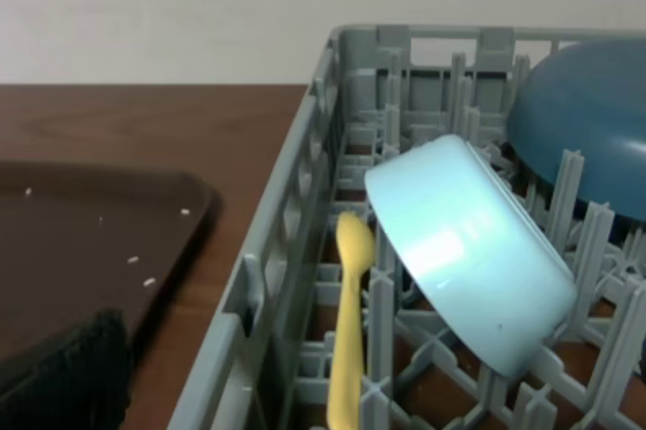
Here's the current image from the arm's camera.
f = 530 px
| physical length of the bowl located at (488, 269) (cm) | 10.0 |
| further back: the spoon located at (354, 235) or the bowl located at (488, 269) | spoon |
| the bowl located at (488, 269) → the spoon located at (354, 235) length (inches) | 5.2 |
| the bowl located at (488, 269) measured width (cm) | 5.3 |
